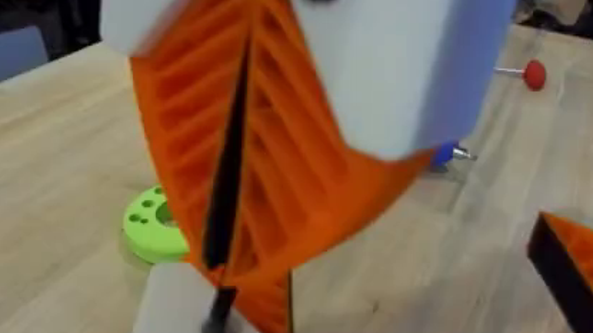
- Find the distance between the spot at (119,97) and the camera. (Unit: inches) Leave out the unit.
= 24.5
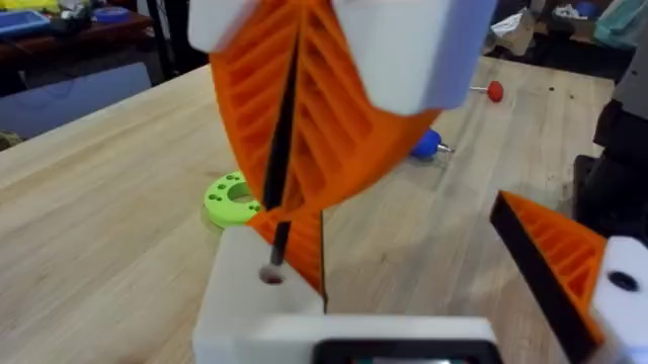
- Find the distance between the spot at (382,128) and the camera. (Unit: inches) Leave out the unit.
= 4.3
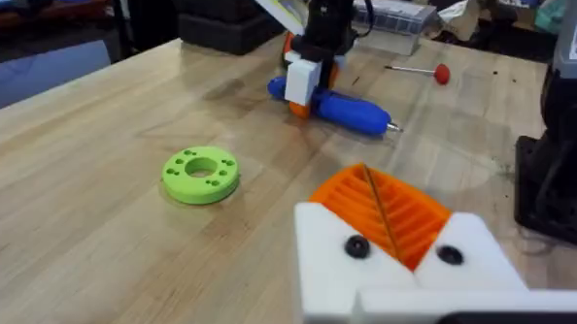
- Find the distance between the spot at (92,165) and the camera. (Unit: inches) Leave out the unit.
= 17.2
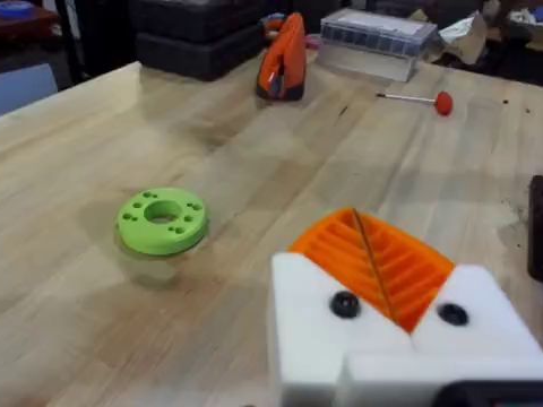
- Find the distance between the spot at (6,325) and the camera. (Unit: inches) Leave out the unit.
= 12.5
